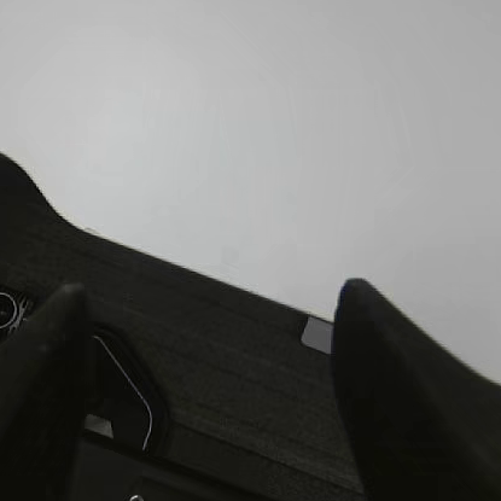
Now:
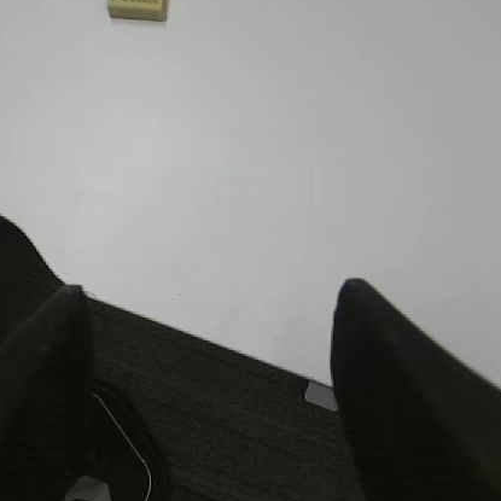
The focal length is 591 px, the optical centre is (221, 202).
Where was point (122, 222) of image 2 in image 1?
[122, 161]
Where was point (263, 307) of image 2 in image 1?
[263, 246]
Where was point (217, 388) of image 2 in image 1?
[217, 332]
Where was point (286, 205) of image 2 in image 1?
[287, 145]
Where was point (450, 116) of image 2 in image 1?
[457, 54]
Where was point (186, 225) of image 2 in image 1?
[186, 164]
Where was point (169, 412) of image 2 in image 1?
[169, 354]
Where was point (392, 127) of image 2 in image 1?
[397, 65]
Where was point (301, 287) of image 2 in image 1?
[301, 227]
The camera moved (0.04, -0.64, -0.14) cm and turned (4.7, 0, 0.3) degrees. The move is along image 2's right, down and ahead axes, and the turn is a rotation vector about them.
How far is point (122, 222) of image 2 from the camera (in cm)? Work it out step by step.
Match in image 1: (122, 161)
Lens distortion: small
Corrected for the turn = (122, 161) rotated by (-4.7, 0, -0.3) degrees = (122, 210)
Disparity in y = 210 - 222 = -12 px
Pixels from centre = 210 - 202 = 8 px
Depth = (focal length * move down - pixels from centre * move ahead) / disparity = (591 * (-0.64) - 8 * (-0.14)) / (-12) = (-378.24 - (-1.12)) / (-12) = -377.12 / (-12) = 31.4 cm
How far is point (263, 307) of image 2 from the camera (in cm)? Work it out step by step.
Match in image 1: (263, 246)
Lens distortion: small
Corrected for the turn = (263, 246) rotated by (-4.7, 0, -0.3) degrees = (264, 295)
Disparity in y = 295 - 307 = -12 px
Pixels from centre = 295 - 202 = 93 px
Depth = (focal length * move down - pixels from centre * move ahead) / disparity = (591 * (-0.64) - 93 * (-0.14)) / (-12) = (-378.24 - (-13.02)) / (-12) = -365.22 / (-12) = 30.4 cm
